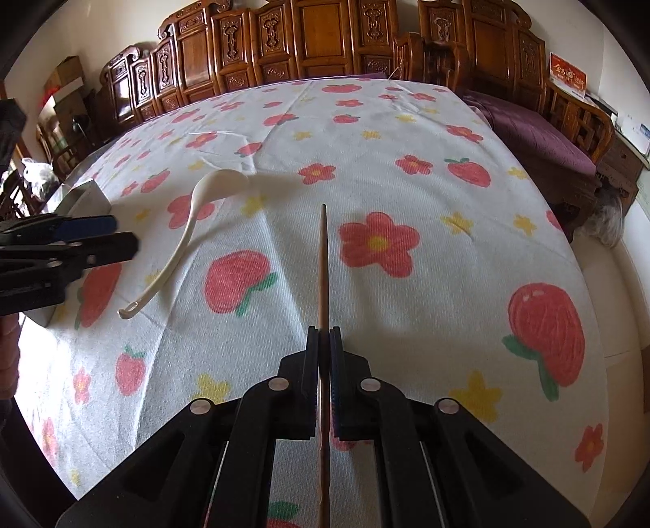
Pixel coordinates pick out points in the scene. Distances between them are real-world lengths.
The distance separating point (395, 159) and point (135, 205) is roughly 312 mm.
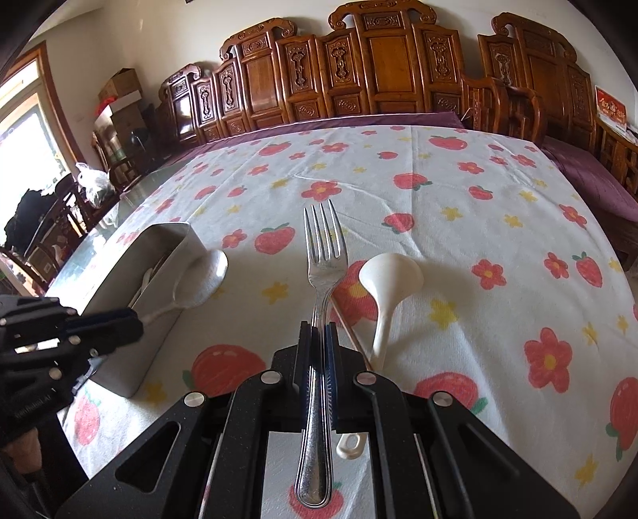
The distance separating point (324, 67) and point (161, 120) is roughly 1400 mm.
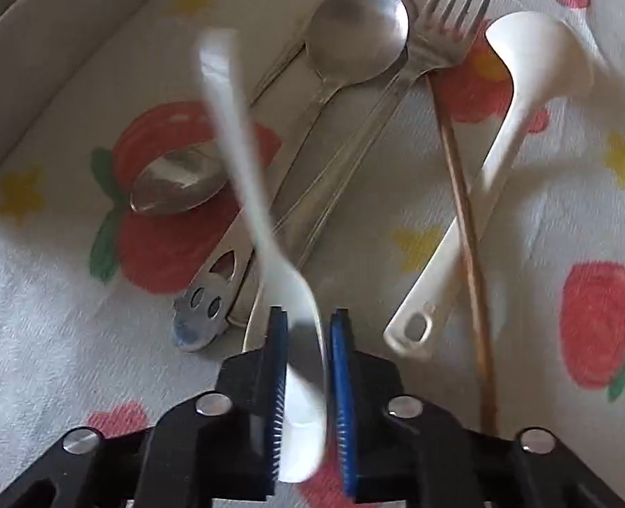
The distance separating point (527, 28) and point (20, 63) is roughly 220 mm.
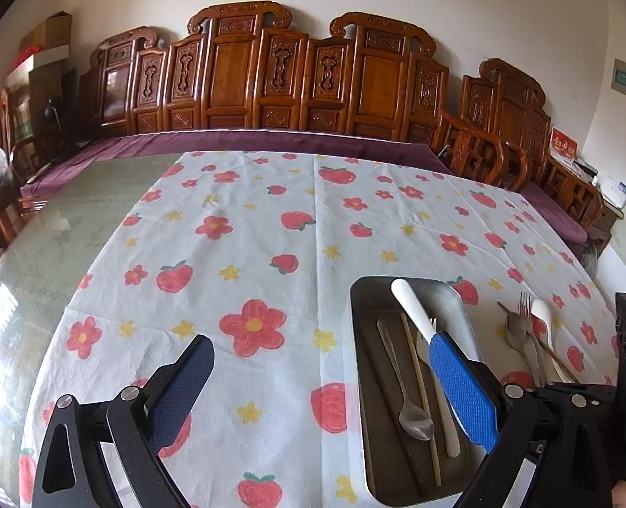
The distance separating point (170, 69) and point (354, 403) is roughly 1529 mm.
